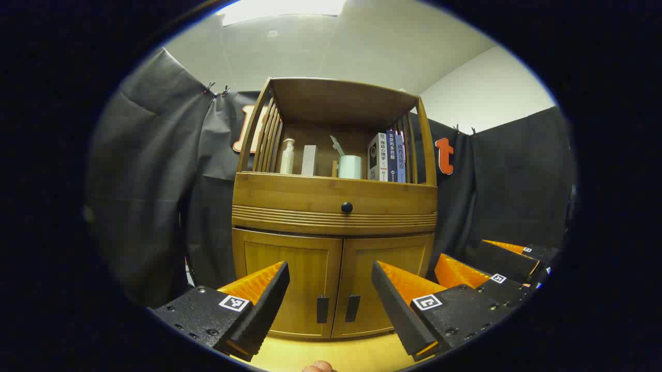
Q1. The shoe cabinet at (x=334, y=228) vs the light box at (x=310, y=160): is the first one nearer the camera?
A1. Yes

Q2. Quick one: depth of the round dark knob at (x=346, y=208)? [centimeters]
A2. 34 cm

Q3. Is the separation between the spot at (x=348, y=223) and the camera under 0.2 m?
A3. No

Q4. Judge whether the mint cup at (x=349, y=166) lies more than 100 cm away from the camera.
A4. No

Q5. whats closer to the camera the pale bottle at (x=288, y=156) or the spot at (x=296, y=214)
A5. The spot at (x=296, y=214)

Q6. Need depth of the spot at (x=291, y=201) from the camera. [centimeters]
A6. 34 cm

